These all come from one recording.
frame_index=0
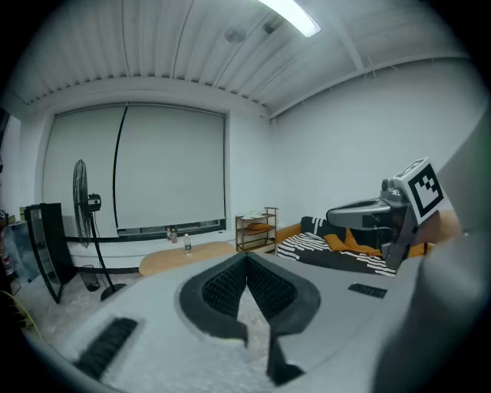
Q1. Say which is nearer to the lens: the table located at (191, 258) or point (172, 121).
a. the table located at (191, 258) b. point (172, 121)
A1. a

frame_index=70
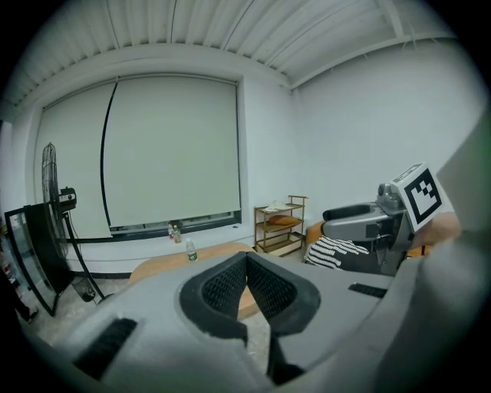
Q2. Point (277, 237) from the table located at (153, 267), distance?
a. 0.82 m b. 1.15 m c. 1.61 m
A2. c

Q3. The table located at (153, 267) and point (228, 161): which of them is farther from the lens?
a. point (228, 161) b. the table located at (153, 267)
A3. a

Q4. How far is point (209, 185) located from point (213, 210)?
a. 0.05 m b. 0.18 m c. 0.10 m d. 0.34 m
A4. d

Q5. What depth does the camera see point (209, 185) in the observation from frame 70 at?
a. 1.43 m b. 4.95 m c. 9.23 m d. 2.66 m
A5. a

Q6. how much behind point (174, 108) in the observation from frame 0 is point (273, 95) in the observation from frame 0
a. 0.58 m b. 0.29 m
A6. b

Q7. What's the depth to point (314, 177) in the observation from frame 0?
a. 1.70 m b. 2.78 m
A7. a

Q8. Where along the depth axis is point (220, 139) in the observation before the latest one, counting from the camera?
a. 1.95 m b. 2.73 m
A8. a

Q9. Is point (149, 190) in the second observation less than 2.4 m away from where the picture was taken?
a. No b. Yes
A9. b

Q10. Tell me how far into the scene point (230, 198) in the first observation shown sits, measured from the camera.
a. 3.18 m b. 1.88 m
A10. b

